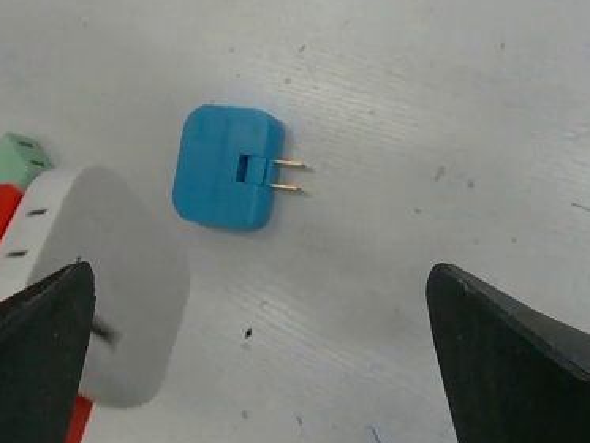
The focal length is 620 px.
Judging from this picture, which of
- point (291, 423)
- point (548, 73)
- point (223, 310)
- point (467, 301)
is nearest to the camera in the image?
point (467, 301)

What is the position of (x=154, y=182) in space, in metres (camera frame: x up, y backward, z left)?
(0.023, -0.368, 0.084)

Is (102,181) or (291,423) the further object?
(291,423)

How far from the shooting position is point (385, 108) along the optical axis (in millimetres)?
310

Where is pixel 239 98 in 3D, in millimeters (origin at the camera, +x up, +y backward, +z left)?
(69, -346, 31)

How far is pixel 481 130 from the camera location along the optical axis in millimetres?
290

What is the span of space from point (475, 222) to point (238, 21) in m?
0.17

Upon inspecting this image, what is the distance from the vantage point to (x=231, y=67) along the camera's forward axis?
35.0 cm

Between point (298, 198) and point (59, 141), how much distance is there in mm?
179

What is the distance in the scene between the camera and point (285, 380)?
0.32m

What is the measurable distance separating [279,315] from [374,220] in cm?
7.1

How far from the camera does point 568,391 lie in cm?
8.4

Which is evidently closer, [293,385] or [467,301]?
[467,301]

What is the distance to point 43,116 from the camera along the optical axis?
410mm

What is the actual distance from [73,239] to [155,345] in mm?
40

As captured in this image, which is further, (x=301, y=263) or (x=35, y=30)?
(x=35, y=30)

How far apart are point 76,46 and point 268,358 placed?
0.24 metres

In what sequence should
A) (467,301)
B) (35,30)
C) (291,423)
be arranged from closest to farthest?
(467,301) < (291,423) < (35,30)

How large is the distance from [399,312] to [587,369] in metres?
0.22

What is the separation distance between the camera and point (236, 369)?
0.34 meters

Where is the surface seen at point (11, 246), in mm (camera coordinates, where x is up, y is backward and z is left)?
(-6, -155, 72)

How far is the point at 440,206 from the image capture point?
0.30 meters

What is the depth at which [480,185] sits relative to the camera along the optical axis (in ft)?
0.95
